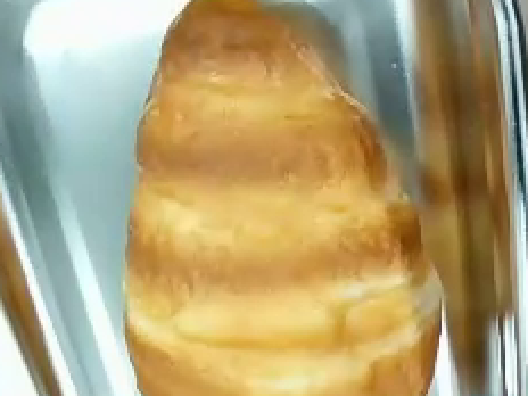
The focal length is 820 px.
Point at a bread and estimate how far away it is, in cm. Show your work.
Position in the image: (281, 274)
Edge pixels: (126, 282), (438, 282)
Apparent size = 438 - 126 = 312 px
Real size: about 6.4 cm
Distance from the camera = focal length * real size / apparent size = 820 * 6.4 / 312 = 16.8 cm
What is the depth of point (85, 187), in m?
0.193
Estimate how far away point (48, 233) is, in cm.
19.8
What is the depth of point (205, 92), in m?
0.153
